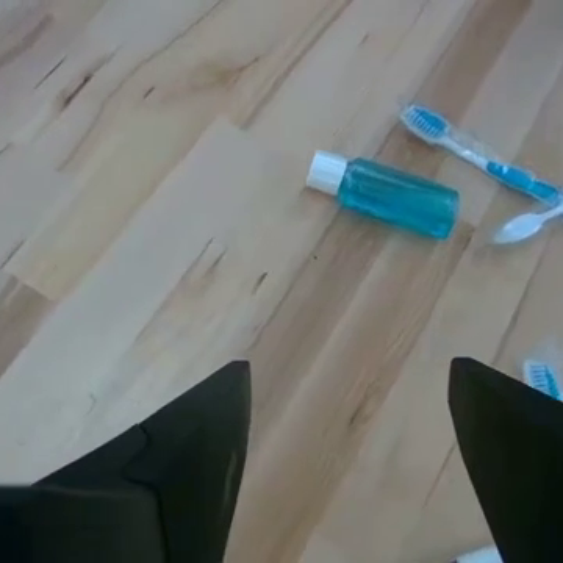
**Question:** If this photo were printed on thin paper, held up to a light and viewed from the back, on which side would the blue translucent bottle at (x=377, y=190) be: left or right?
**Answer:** left

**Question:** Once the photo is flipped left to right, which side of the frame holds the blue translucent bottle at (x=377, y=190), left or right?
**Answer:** left

